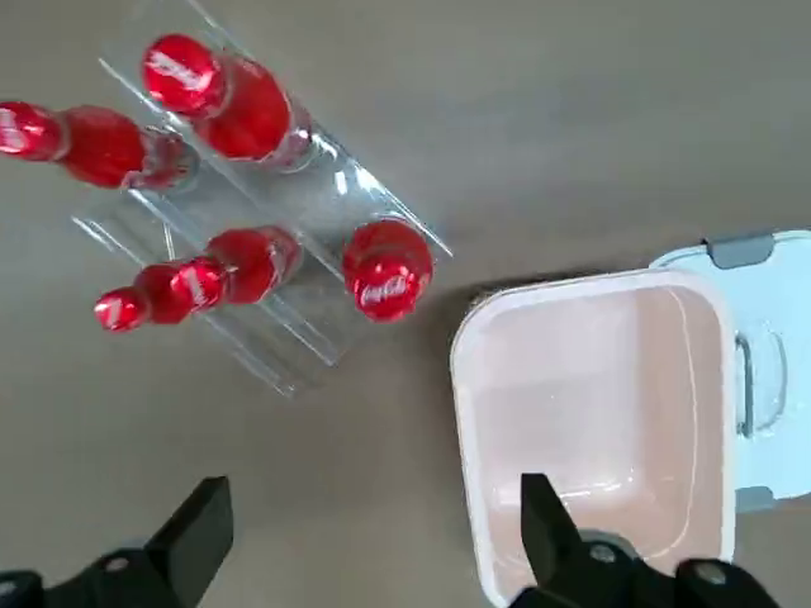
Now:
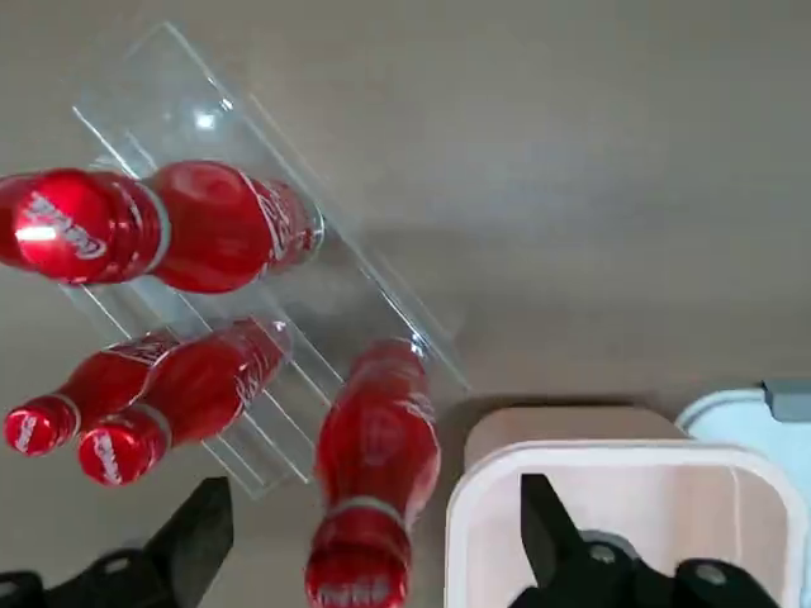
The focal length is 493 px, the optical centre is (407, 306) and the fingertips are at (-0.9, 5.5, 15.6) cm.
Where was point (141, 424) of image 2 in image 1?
[216, 264]
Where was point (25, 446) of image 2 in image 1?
[114, 323]
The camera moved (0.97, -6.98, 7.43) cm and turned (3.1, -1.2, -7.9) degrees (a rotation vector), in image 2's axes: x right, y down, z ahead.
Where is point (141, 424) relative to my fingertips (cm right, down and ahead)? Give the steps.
Match in image 1: (216, 264)
Lens distortion: small
Without the rotation = (216, 264) rotated by (-3.1, 1.2, 7.9) degrees = (234, 266)
Disparity in y = 266 − 424 = -158 px
Pixels from centre = 266 − 306 = -40 px
Depth = (focal length × move down − pixels from centre × move ahead) / disparity = (493 × (-6.98) − (-40) × 7.43) / (-158) = (-3441.14 − (-297.2)) / (-158) = -3143.94 / (-158) = 19.9 cm
Right of the camera ≈ -10.9 cm
Down from the camera ≈ 4.9 cm
Offset = (right, down, depth) − fingertips = (-10.9, 4.9, 19.9) − (-0.9, 5.5, 15.6) = (-10.0, -0.6, 4.3) cm
Between the fingers? no
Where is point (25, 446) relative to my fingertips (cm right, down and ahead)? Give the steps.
Match in image 1: (114, 323)
Lens distortion: small
Without the rotation = (114, 323) rotated by (-3.1, 1.2, 7.9) degrees = (126, 310)
Disparity in y = 310 − 446 = -136 px
Pixels from centre = 310 − 306 = 4 px
Depth = (focal length × move down − pixels from centre × move ahead) / disparity = (493 × (-6.98) − 4 × 7.43) / (-136) = (-3441.14 − 29.72) / (-136) = -3470.86 / (-136) = 25.5 cm
Right of the camera ≈ -20.0 cm
Down from the camera ≈ 7.4 cm
Offset = (right, down, depth) − fingertips = (-20.0, 7.4, 25.5) − (-0.9, 5.5, 15.6) = (-19.1, 1.9, 9.9) cm
Between the fingers? no
